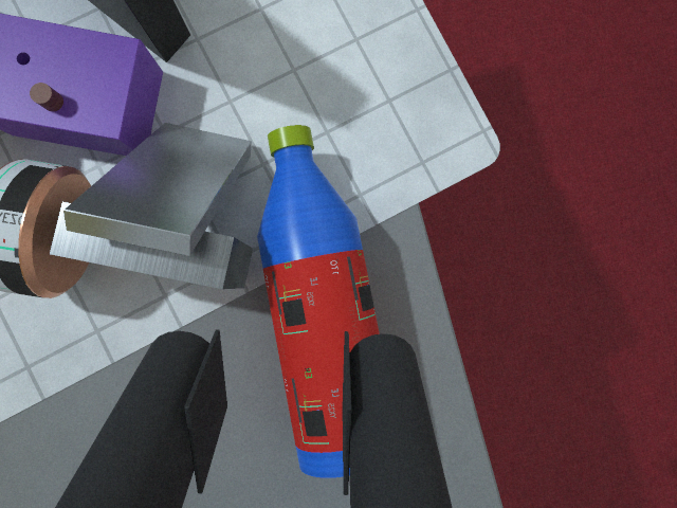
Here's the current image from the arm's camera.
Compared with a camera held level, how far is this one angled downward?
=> approx. 85 deg
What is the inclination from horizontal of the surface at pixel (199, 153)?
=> approx. 51 deg
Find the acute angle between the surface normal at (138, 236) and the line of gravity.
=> approx. 39 deg
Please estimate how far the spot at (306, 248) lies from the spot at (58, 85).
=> approx. 192 mm
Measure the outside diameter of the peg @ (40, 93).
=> approx. 13 mm
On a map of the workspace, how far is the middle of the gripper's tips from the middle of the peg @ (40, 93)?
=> approx. 210 mm
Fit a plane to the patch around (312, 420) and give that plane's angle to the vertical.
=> approx. 57 deg
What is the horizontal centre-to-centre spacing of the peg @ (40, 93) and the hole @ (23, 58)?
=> approx. 34 mm
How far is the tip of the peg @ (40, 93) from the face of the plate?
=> approx. 14 mm
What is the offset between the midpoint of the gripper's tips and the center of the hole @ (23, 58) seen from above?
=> approx. 244 mm
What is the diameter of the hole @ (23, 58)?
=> approx. 8 mm
